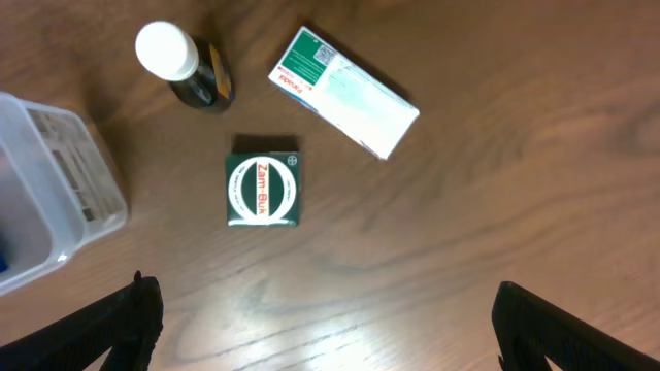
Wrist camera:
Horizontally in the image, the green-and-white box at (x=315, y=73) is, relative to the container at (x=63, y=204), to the right.
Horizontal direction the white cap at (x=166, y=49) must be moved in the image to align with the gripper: right.
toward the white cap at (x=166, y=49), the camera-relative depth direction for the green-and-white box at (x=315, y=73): closer
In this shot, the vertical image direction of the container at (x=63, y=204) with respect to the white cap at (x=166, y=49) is down.
